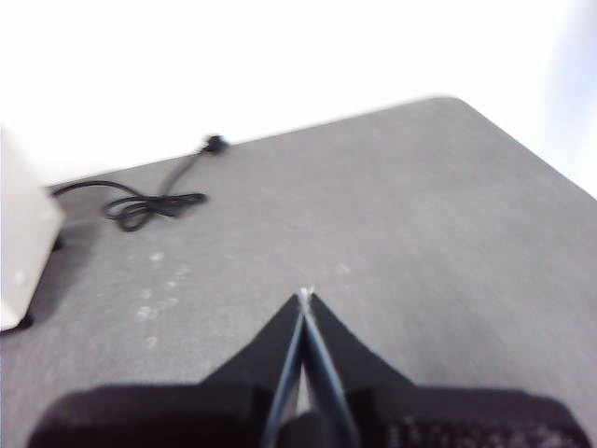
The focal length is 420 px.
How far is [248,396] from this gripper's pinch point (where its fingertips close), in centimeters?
7.9

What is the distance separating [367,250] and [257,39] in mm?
394

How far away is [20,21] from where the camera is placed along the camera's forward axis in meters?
0.589

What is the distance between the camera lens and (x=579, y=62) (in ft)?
2.655

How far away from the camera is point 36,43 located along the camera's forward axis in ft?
2.006

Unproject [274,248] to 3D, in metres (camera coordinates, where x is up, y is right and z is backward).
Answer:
(-0.034, -0.040, -0.540)

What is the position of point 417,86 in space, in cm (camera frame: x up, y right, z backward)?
(25.4, 20.8, -78.6)

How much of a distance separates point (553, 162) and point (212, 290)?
2.612 ft

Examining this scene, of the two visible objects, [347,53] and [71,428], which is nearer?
[71,428]

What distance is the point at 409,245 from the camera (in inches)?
20.21

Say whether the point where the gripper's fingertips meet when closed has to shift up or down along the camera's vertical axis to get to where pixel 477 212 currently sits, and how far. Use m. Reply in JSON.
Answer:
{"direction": "up", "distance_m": 0.039}

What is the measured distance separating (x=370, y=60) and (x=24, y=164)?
55.3 centimetres

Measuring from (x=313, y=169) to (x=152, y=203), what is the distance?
0.252 meters

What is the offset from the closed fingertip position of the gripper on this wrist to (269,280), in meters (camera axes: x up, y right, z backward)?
(-0.043, -0.043, -0.364)

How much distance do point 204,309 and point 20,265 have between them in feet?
0.709

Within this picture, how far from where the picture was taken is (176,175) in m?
0.712

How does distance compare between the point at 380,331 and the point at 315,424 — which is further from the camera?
the point at 380,331

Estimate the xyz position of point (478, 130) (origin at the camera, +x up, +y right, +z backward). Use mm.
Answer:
(154, 287, -701)

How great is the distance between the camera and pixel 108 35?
62.7 cm

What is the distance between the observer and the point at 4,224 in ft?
1.532

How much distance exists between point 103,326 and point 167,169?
1.091 ft

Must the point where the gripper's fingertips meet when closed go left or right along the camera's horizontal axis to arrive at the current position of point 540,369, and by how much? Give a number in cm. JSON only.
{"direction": "right", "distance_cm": 20.6}

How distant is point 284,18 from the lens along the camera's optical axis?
2.175ft

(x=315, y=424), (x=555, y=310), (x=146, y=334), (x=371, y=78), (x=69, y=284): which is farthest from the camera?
(x=371, y=78)

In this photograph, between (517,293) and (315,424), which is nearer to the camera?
(315,424)

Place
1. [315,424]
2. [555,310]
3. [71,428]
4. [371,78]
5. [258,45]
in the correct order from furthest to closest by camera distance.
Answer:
[371,78], [258,45], [555,310], [315,424], [71,428]

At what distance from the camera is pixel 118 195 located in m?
0.688
